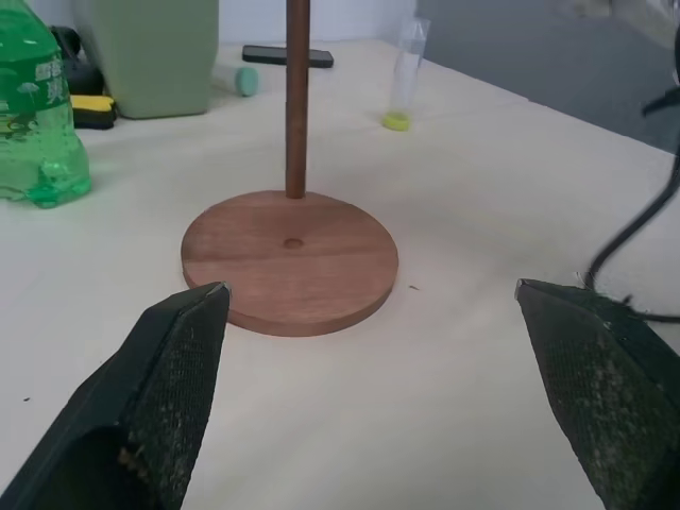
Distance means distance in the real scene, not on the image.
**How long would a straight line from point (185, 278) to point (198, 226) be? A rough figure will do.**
Around 4cm.

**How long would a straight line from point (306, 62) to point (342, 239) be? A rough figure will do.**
Around 11cm.

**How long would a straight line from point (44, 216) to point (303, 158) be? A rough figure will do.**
Around 18cm.

